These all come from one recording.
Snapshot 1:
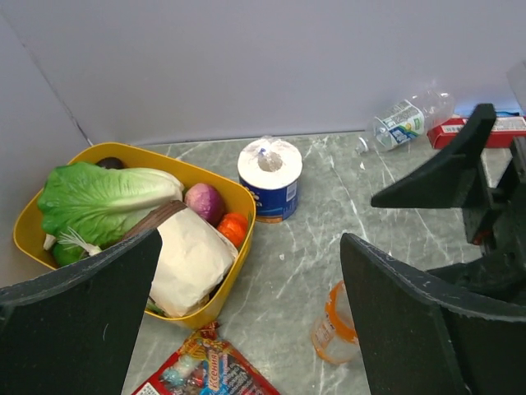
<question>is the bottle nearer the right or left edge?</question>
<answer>right</answer>
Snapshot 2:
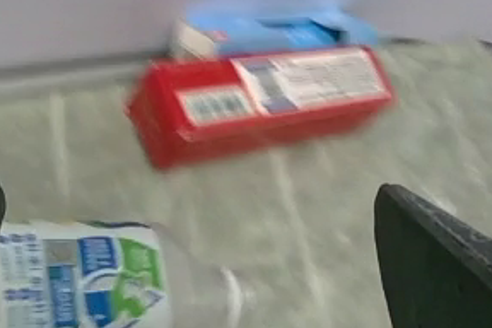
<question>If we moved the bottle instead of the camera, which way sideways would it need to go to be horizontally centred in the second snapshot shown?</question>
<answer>right</answer>
